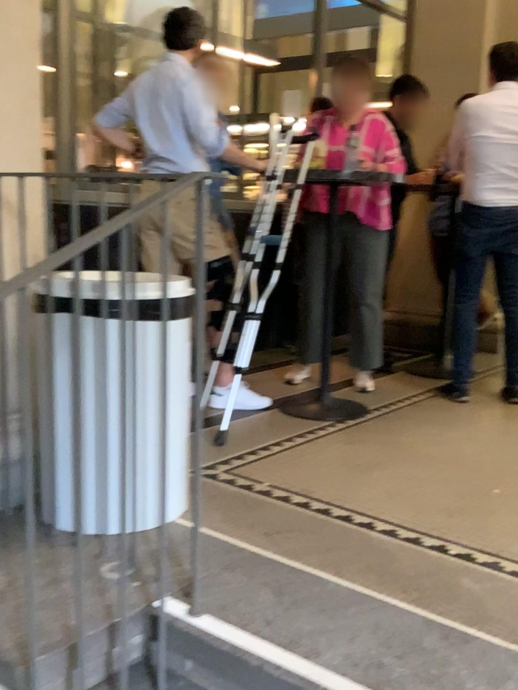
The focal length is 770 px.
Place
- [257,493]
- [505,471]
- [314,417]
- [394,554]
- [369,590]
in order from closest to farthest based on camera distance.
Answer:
[369,590]
[394,554]
[257,493]
[505,471]
[314,417]

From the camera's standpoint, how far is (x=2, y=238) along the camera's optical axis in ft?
7.81

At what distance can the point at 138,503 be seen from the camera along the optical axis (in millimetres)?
2222

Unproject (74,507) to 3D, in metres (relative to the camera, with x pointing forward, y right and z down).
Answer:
(2.17, -0.52, 0.45)

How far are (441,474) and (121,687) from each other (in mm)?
1453

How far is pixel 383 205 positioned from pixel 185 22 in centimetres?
124

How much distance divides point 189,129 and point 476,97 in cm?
147

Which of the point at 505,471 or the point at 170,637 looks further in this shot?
the point at 505,471

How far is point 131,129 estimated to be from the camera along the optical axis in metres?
3.58

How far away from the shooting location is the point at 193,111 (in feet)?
11.1

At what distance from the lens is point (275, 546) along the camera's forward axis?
7.10ft

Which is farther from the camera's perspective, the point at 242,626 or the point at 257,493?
the point at 257,493

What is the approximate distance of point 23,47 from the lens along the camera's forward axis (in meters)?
2.36

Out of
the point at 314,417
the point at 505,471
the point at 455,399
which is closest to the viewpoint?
the point at 505,471

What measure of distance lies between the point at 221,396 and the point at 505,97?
6.62 ft

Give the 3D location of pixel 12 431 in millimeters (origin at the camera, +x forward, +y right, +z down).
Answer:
(2301, -724, 257)

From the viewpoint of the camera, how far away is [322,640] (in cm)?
168

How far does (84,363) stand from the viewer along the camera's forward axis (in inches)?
83.9

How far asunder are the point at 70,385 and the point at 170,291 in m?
0.38

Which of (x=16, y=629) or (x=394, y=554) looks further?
(x=394, y=554)

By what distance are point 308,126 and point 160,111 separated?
3.48ft

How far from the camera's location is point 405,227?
16.2 ft

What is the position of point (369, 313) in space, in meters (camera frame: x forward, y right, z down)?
(4.13, 0.59, -0.17)
